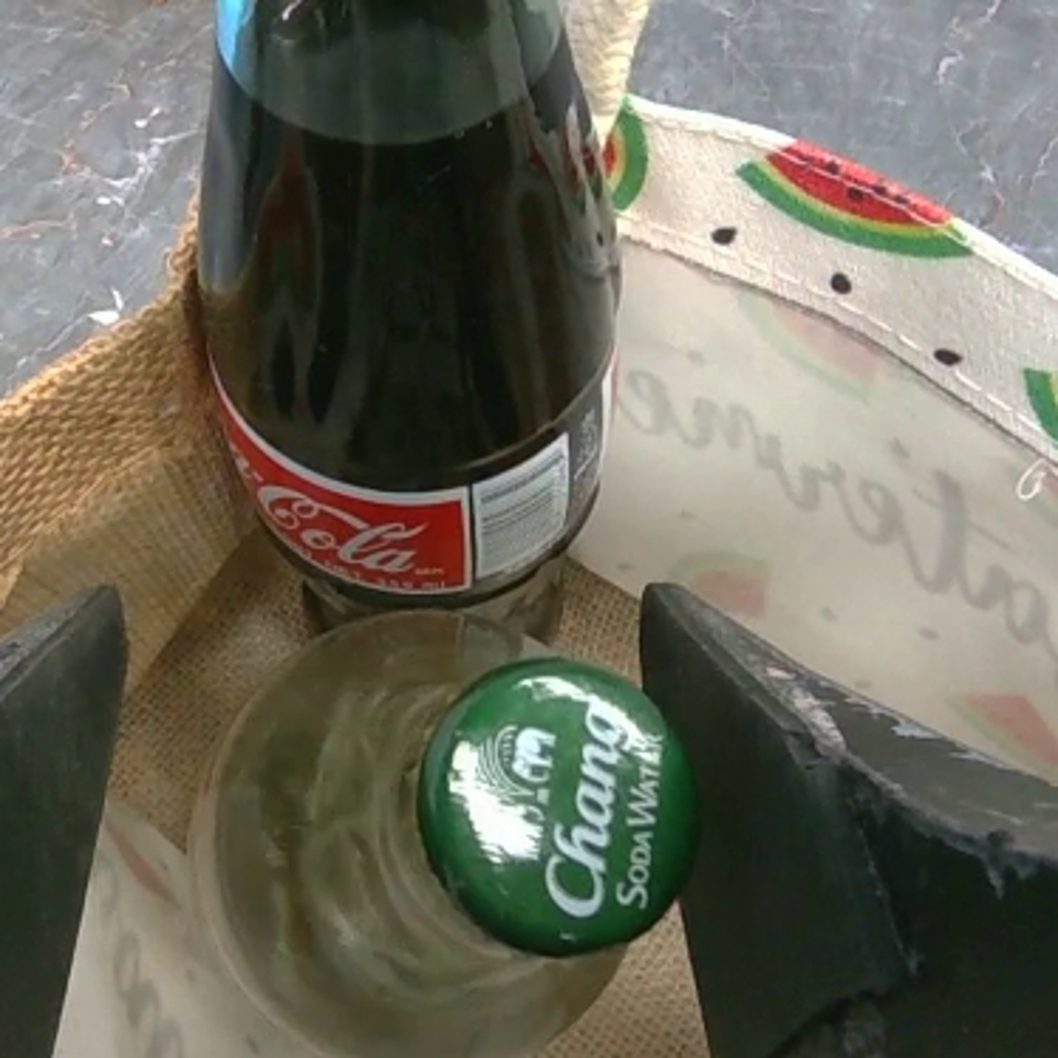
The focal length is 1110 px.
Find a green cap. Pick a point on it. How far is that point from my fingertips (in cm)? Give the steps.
Where the fingertips would meet: pixel (378, 610), depth ≈ 14.9 cm
Green cap: pixel (555, 801), depth ≈ 9.7 cm
Forward = object depth − fingertip depth = 9.7 − 14.9 = -5.2 cm
Right of the fingertips ≈ 1.6 cm
Down from the fingertips ≈ 1.0 cm
Total distance = √(forward² + right² + down²) = √((-5.2)² + 1.6² + 1.0²) = 5.5 cm
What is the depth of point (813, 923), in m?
0.090
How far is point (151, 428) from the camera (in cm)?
16.2
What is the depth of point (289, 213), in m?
0.114
